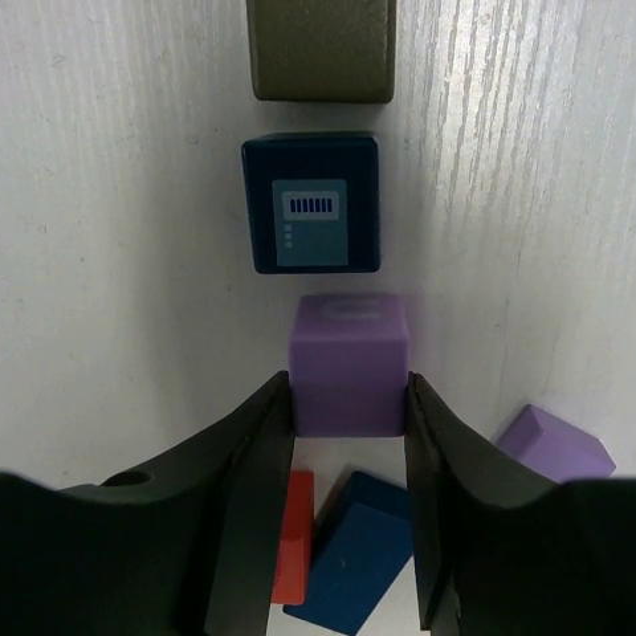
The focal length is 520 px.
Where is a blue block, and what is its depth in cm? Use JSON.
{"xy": [312, 203], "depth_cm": 11.3}
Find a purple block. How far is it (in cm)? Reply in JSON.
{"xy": [350, 347], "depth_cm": 12.5}
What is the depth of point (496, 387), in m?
0.16
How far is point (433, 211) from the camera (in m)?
0.14
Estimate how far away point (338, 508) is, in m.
0.17
